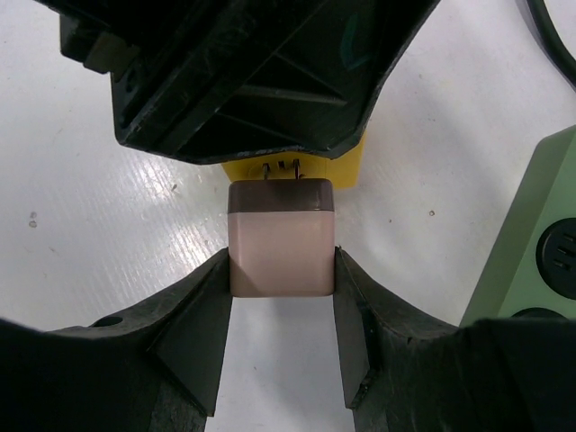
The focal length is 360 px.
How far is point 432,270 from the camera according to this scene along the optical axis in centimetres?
18.8

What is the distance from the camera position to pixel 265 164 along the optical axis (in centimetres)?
14.1

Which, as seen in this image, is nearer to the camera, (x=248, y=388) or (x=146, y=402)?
(x=146, y=402)

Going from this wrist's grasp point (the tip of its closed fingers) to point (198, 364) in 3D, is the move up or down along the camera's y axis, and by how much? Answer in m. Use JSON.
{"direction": "down", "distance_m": 0.022}

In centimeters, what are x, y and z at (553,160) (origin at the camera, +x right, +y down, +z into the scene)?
(12.6, -2.6, 17.0)

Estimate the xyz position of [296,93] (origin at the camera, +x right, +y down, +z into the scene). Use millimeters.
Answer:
(0, -28, 81)

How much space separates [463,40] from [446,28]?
1.2 cm

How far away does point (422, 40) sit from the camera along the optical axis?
0.663 feet

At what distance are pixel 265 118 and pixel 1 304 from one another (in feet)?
0.658

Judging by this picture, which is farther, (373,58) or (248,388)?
(248,388)

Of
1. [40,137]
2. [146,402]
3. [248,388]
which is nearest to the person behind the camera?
[146,402]

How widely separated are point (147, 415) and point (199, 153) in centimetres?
5.5

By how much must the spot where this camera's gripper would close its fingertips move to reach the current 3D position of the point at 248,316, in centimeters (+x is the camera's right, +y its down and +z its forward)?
(-1.9, 3.6, 4.0)

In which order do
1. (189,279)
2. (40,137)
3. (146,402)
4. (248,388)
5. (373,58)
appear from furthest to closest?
1. (40,137)
2. (248,388)
3. (189,279)
4. (373,58)
5. (146,402)

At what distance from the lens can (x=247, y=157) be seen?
0.095 meters

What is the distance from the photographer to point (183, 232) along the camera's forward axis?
0.642 ft

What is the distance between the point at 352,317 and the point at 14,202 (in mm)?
210

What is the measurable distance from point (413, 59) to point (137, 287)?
0.201m

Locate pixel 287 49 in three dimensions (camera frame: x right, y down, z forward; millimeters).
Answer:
(-2, -35, 75)

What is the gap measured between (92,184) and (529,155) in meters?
0.245

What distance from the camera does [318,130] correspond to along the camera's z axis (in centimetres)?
10.9

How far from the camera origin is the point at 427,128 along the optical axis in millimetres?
196

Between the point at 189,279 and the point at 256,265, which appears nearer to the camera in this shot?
the point at 189,279

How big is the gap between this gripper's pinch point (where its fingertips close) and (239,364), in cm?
7.5

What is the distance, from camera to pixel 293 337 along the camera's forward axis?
0.613ft

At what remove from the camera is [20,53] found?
21.2 cm

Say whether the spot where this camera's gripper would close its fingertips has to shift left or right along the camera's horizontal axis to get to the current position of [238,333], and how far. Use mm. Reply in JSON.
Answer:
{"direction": "left", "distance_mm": 25}
